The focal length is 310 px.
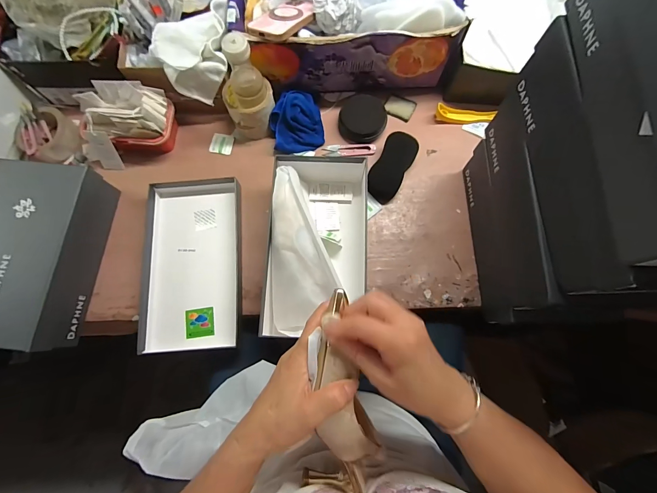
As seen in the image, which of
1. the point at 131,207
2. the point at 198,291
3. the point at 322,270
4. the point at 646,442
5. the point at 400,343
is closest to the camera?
the point at 400,343

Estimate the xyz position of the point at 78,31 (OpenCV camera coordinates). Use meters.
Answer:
(-0.452, -0.388, 0.561)

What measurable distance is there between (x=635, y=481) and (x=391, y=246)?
739 mm

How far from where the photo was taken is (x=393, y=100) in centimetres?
64.6

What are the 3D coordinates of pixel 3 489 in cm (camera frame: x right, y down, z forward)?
(-112.9, 84.5, 105.7)

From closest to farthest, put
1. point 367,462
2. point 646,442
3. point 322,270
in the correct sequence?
point 367,462
point 322,270
point 646,442

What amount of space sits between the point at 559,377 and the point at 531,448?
0.922m

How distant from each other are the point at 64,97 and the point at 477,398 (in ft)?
2.928

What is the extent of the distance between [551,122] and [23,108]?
0.895 m

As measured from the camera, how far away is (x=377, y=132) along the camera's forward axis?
60.3 centimetres

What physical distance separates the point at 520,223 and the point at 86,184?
677 millimetres

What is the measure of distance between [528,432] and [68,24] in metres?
0.898

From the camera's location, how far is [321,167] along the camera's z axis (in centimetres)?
60.6

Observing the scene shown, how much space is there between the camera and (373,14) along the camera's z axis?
0.502 m

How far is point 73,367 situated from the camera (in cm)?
110.1

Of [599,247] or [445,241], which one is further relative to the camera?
[445,241]

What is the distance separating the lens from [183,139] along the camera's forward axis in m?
0.637

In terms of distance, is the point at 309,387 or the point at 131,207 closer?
the point at 309,387

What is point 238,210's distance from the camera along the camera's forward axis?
57.3 cm

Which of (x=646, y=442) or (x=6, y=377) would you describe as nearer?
(x=646, y=442)

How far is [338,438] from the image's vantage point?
29.9cm

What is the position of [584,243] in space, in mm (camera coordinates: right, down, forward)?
(261, -2, 322)

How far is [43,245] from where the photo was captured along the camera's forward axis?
0.486m
